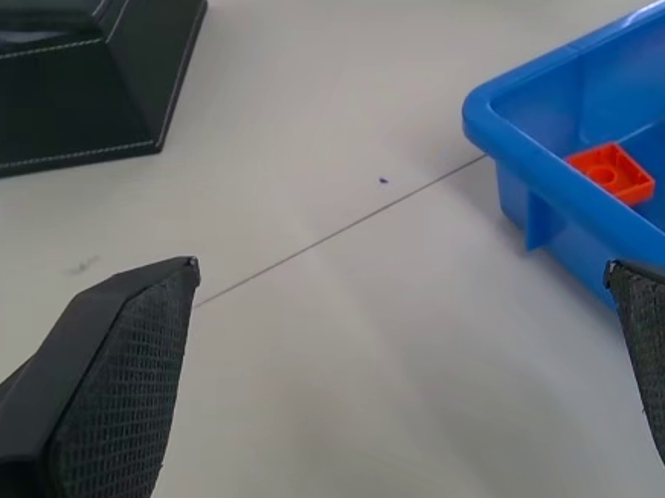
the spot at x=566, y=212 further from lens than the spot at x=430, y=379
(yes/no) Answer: no
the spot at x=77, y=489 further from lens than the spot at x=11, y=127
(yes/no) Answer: no
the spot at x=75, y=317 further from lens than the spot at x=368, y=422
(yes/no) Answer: no
